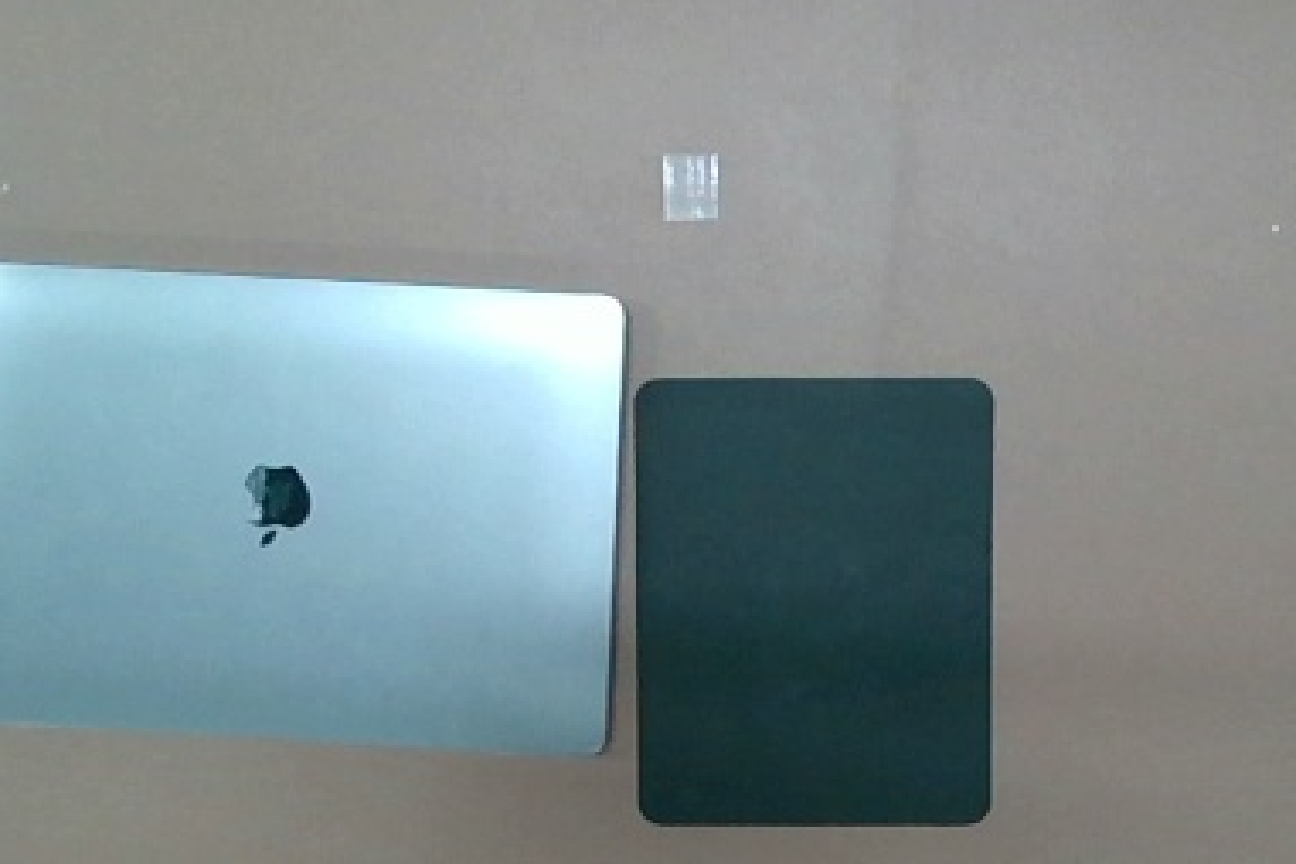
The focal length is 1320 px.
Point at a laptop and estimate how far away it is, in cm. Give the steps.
Location: (270, 505)
Endpoints: (272, 737), (296, 282)
Span in pixels = sqrt((296 - 272)^2 + (737 - 282)^2) = 456 px
Actual span: about 20.9 cm
Distance = focal length * actual span / span in pixels = 1320 * 20.9 / 456 = 60.5 cm
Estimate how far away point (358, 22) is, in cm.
58.5
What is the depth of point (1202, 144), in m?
0.585
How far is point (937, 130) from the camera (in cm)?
58.6
